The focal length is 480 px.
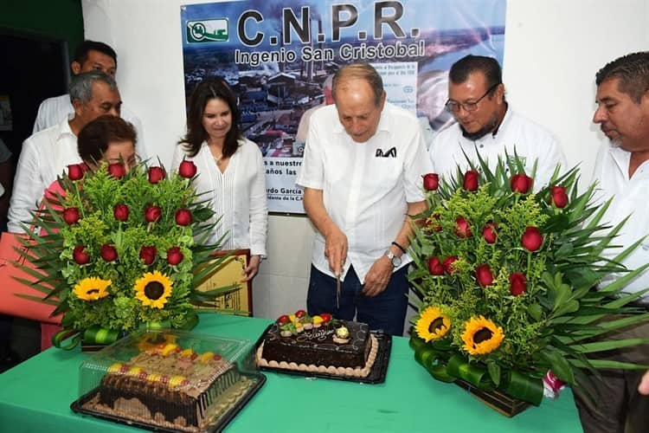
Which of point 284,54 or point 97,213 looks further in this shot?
point 284,54

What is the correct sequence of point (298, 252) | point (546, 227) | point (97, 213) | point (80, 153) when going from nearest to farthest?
1. point (546, 227)
2. point (97, 213)
3. point (80, 153)
4. point (298, 252)

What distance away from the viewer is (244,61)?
3.04 m

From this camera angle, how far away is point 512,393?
1.18 metres

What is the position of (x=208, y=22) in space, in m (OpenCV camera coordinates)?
(-0.74, -1.23, 3.06)

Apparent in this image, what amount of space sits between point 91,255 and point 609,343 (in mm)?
1441

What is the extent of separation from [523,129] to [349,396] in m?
1.54

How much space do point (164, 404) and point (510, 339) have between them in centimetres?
88

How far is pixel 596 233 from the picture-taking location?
192cm

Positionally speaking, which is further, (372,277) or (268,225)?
(268,225)

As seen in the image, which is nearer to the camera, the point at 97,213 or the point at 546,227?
the point at 546,227

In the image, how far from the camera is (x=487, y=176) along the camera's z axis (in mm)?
1367

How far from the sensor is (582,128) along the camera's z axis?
256 cm

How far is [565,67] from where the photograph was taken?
2.51 m

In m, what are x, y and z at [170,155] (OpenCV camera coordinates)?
(-1.08, -0.43, 3.37)

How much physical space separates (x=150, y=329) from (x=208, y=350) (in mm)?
247

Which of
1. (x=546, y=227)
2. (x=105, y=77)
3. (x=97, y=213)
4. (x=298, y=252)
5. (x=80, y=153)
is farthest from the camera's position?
(x=298, y=252)

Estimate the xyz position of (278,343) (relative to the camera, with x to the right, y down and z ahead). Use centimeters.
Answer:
(-14, 39, 149)

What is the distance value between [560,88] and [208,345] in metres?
2.22

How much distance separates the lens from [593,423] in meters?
2.06

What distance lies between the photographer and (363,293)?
230cm

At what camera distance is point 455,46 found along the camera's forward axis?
2.64 m

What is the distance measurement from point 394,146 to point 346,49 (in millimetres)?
880
